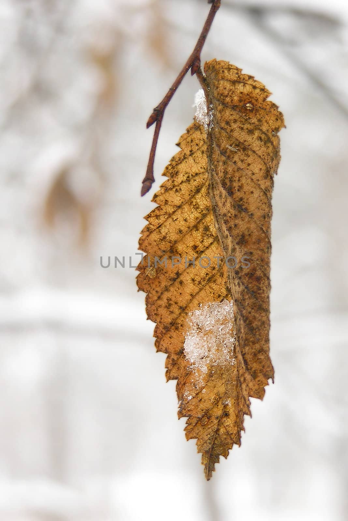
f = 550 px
Looking at this photo, what's the depth of the dry autumn leaf seen at (209, 256)?
About 10.8 centimeters.

Determine the length of the dry autumn leaf seen at (209, 256).
About 8.2 centimeters.

